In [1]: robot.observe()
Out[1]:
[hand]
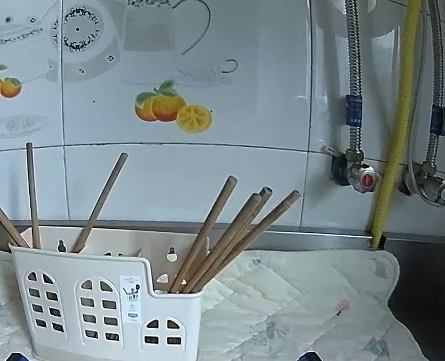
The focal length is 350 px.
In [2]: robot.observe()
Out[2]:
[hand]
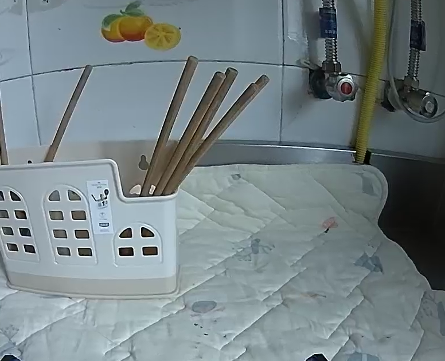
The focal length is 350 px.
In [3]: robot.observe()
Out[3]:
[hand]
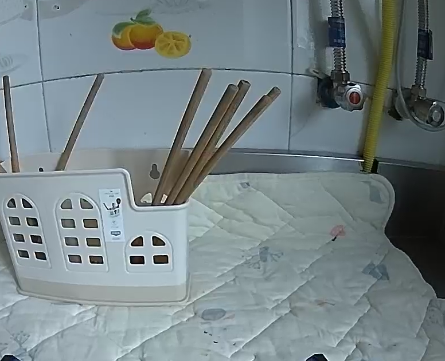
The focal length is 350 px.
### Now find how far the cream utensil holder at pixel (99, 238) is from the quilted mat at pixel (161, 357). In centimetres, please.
12.1 centimeters

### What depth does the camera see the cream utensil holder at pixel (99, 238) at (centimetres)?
30.4 centimeters

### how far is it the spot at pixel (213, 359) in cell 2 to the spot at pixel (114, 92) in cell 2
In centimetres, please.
34.8 centimeters

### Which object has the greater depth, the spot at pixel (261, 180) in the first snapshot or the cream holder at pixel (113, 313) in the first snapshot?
the spot at pixel (261, 180) in the first snapshot

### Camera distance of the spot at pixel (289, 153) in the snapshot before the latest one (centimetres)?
47.4 centimeters

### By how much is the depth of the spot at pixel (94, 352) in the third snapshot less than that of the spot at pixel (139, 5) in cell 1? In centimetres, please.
16.5 centimeters

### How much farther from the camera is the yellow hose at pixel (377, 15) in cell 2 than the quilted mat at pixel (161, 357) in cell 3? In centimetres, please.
14.8 centimeters

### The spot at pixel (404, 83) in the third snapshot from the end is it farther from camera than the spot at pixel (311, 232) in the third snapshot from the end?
no

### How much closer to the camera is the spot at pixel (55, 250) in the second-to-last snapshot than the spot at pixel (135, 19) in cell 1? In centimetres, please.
12.2 centimeters

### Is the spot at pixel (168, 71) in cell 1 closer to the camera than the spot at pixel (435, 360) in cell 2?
no

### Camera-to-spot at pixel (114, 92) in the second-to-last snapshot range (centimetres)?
44.2 centimeters

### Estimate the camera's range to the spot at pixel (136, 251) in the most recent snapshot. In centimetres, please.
31.1 centimeters

